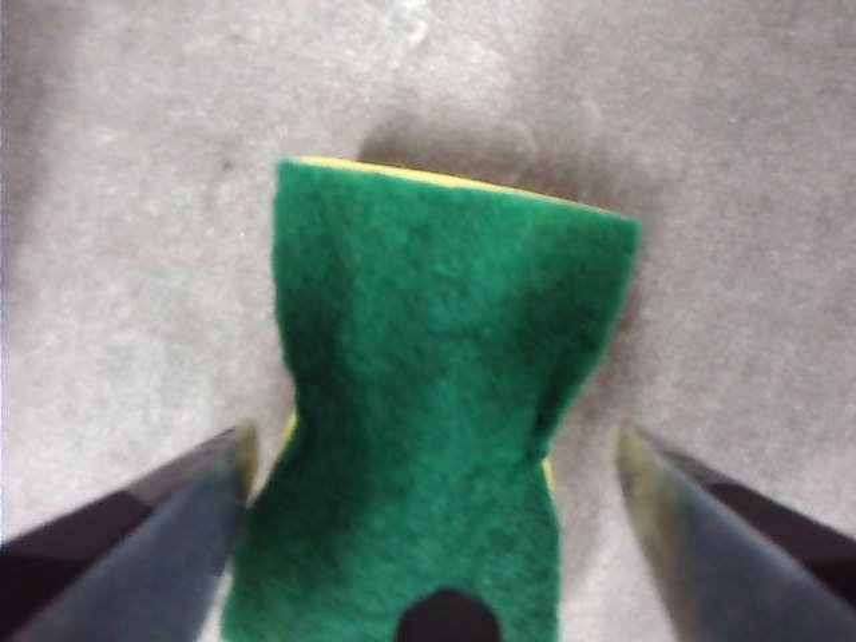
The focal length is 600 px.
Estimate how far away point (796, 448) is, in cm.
14.3
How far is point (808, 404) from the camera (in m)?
0.14
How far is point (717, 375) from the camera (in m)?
0.14
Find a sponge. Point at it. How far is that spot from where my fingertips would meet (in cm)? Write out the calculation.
Where the fingertips would meet: pixel (438, 435), depth ≈ 13.4 cm
Sponge: pixel (442, 403), depth ≈ 11.2 cm
Forward = object depth - fingertip depth = 11.2 - 13.4 = -2.2 cm
Right of the fingertips ≈ 0.1 cm
Down from the fingertips ≈ -1.0 cm
Distance = sqrt(forward^2 + right^2 + down^2) = sqrt((-2.2)^2 + 0.1^2 + (-1.0)^2) = 2.4 cm
